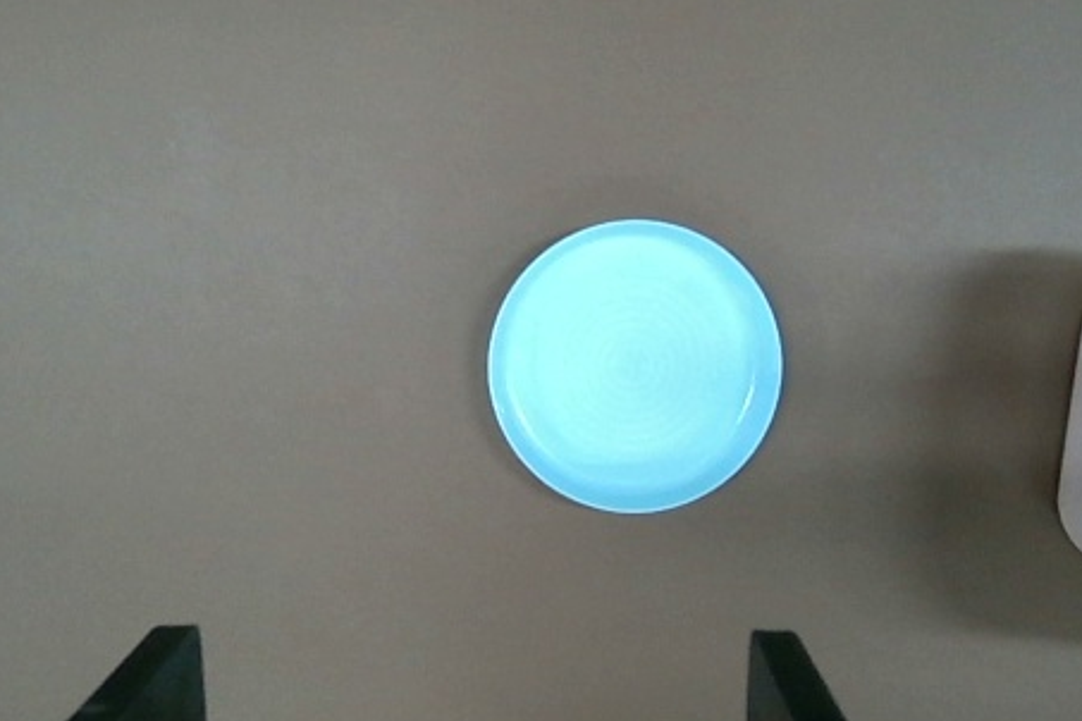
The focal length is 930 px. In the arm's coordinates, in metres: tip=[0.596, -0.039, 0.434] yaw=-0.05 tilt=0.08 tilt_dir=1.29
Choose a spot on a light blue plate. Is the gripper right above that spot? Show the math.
Light blue plate: pixel (634, 352)
Going straight down, the gripper lands at: (506, 425)
Gap right in the image ≈ 0.084 m
Gap up in the image ≈ 0.045 m
Image right, in the arm's axes = (cos(yaw), sin(yaw)) = (cos(-0.05), sin(-0.05)) = (0.999, -0.050)
Image up, in the arm's axes = (-sin(yaw), cos(yaw)) = (0.050, 0.999)
Move = gap right × image right + gap up × image up = 0.084 × (0.999, -0.050) + 0.045 × (0.050, 0.999) = (0.086, 0.041) m
New position = tip + move = (0.596, -0.039) + (0.086, 0.041) = (0.682, 0.002) m
Distance to move = √(0.086² + 0.041²) = 0.095 m
Lined up (within 0.02 m)? 0.095 ≥ 0.02, so no
